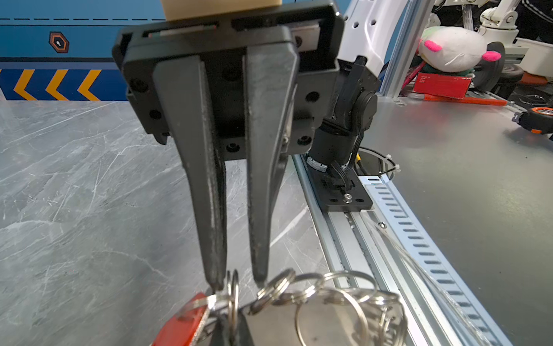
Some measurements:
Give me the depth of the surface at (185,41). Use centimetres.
10.3cm
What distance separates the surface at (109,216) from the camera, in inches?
11.6in
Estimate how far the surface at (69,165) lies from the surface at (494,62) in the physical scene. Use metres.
0.906m
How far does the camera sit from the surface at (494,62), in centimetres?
69.5cm
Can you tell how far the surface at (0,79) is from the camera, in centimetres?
54.3cm
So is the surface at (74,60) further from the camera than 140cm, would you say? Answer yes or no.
no
